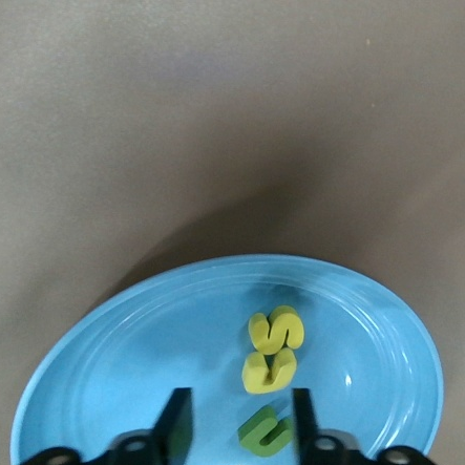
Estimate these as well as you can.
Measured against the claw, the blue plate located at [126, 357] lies left.
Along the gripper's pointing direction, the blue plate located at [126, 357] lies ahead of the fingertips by 15 mm.
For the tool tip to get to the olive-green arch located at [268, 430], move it 11 mm to the right, 30 mm down and 39 mm forward.
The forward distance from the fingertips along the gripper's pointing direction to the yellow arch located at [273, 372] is 24 mm.
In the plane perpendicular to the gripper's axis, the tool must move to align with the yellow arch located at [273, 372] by 13 mm to the right and 7 mm up.
